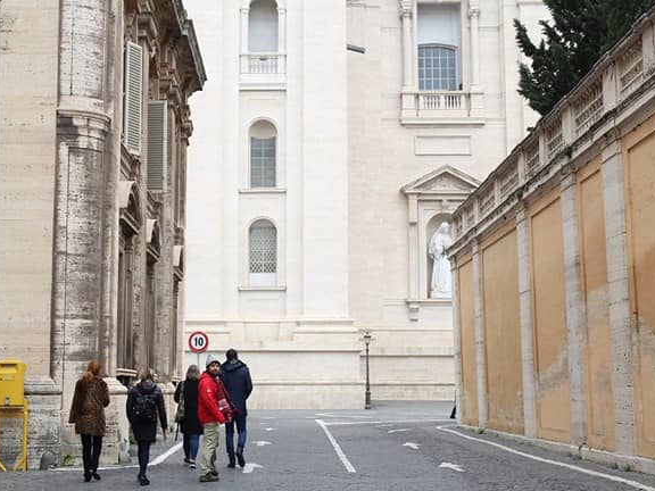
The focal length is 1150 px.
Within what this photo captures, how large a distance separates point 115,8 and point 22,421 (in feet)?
23.2

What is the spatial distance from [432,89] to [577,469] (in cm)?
4130

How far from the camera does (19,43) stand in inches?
710

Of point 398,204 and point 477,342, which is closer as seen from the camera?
point 477,342

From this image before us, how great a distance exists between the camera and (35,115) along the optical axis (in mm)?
17853

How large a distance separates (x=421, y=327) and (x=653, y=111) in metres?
38.5

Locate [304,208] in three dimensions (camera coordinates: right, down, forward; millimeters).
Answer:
(-1009, -1599, 49553)

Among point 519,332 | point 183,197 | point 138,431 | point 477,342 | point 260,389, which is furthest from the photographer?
point 260,389

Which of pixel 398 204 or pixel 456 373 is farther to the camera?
pixel 398 204

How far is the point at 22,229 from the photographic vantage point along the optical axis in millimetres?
17629

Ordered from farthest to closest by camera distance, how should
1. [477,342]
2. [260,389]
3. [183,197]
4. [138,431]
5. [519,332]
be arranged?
1. [260,389]
2. [183,197]
3. [477,342]
4. [519,332]
5. [138,431]

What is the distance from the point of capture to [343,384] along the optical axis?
47.6 metres

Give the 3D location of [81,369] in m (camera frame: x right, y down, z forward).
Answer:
(-3.78, 1.91, 17.50)

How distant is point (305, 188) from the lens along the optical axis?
4959cm

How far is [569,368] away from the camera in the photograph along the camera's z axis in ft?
61.6

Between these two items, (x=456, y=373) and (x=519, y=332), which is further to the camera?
(x=456, y=373)

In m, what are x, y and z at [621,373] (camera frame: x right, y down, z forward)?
(4.02, 1.75, 15.78)

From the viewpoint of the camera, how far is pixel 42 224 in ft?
57.8

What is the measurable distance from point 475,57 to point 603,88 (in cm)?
3899

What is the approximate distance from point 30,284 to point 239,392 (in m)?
3.67

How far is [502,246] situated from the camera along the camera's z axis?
977 inches

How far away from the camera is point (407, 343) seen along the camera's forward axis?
171 ft

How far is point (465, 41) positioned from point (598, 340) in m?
40.2
